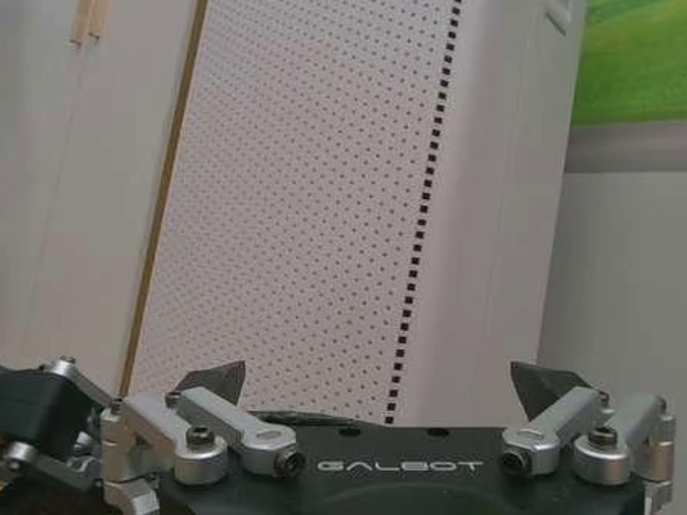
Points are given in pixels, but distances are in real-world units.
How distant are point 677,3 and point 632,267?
0.434 meters

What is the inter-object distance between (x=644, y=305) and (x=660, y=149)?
0.248 metres

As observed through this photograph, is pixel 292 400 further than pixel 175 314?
No

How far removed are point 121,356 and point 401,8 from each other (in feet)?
2.267

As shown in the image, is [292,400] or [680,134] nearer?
[292,400]

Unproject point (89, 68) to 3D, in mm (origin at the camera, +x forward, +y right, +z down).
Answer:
(1233, -526, -393)

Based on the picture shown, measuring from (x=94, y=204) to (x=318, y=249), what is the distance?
0.603 metres

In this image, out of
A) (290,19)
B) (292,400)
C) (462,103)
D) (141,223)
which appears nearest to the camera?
(462,103)

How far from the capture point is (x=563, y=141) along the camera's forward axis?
0.800 meters

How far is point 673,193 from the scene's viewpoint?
0.910 meters

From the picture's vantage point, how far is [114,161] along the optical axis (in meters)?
1.097

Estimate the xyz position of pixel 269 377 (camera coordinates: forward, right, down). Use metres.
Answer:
(0.747, -0.091, 0.148)

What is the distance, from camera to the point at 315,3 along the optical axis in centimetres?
79.4

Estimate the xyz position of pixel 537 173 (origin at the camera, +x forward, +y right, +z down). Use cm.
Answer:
(75.3, 24.5, -10.6)

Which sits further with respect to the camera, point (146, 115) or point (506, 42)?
point (146, 115)

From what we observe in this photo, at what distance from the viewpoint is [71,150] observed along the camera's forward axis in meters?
1.232

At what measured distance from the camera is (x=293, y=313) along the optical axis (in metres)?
0.733

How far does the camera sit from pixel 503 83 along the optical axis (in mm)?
677

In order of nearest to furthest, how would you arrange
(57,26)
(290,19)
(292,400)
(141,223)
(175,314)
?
(292,400) → (290,19) → (175,314) → (141,223) → (57,26)

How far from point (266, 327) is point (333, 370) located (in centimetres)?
12.8

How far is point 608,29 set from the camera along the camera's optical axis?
101.6 centimetres

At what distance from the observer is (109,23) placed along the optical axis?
1.206 metres

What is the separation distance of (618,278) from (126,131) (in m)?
0.884
